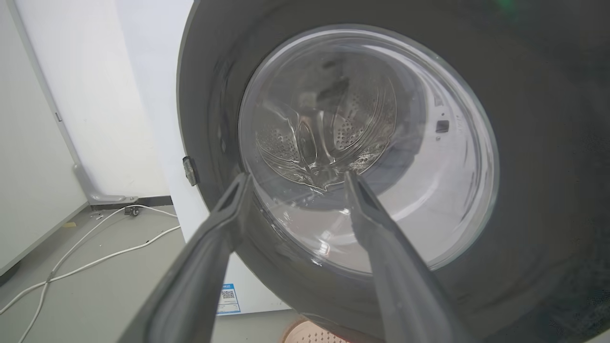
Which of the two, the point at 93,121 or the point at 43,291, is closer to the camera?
the point at 43,291

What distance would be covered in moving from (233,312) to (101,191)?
0.931m

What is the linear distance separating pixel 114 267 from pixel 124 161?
0.455 metres

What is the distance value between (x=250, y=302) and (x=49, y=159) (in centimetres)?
97.6

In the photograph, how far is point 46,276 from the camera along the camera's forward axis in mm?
755

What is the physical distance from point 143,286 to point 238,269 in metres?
0.436

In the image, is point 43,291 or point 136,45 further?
point 43,291

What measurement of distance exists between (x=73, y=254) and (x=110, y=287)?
296mm

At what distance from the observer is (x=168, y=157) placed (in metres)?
0.396

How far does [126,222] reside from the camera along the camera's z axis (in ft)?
3.338

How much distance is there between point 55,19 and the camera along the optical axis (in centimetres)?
75.7

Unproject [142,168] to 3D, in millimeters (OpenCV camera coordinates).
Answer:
(-716, 17, 1036)

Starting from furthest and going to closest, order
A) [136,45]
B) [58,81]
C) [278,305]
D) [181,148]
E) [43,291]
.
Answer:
[58,81] > [43,291] > [278,305] > [181,148] > [136,45]

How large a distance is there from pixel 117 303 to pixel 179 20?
2.605 ft

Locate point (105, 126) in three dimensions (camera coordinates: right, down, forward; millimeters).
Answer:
(-813, -155, 944)

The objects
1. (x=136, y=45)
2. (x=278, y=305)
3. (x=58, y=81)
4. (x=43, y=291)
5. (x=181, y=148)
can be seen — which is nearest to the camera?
(x=136, y=45)

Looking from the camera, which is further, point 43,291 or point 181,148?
point 43,291

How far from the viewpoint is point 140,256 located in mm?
834

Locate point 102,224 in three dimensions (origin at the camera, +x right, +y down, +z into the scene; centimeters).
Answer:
(-88.8, 26.5, 101.3)

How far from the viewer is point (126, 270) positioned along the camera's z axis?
2.553ft

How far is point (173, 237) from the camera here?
91.8 centimetres

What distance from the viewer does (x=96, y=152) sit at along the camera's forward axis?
989mm

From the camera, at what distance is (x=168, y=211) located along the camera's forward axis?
1080 mm
